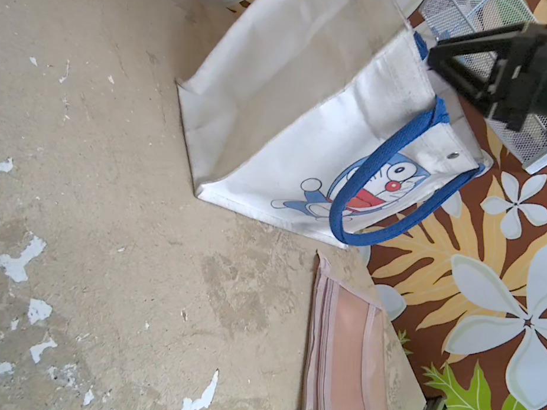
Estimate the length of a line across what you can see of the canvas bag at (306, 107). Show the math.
Physical size ≈ 24.2 cm
Edges: (192, 173), (422, 40)
Size in pixels = √((422 - 192)² + (173 - 40)²) = 266 px
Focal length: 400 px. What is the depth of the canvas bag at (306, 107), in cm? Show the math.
Distance from the camera = focal length · physical size / size in pixels = 400 · 24.2 / 266 = 36.4 cm
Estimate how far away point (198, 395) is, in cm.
30.9
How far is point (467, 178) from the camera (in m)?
0.458
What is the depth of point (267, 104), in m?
0.389
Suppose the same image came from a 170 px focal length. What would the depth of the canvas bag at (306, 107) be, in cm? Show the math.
Distance from the camera = focal length · physical size / size in pixels = 170 · 24.2 / 266 = 15.5 cm
